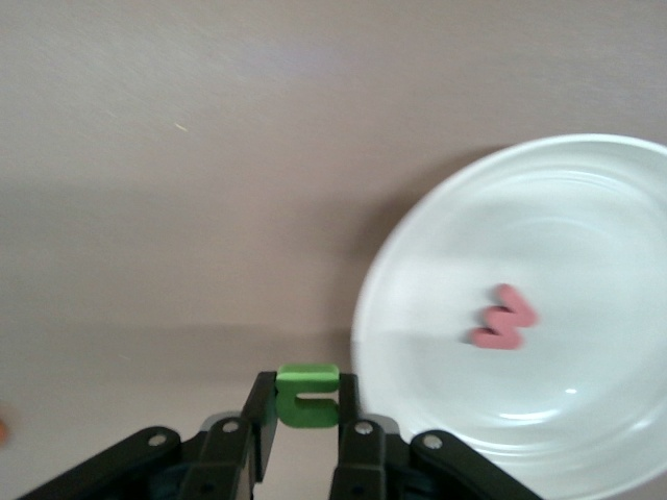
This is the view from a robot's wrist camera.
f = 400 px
For the point at (271, 61) versus the point at (152, 360), the deeper object is the point at (152, 360).
In camera coordinates, the beige plate near (584, 209) has a depth of 20 cm.
Looking at the point at (374, 281) and the point at (182, 368), the camera sits closer to the point at (374, 281).
The point at (106, 240) is at a depth of 21 cm.
The point at (182, 368) and the beige plate near (584, 209) sit about 23 cm from each other.
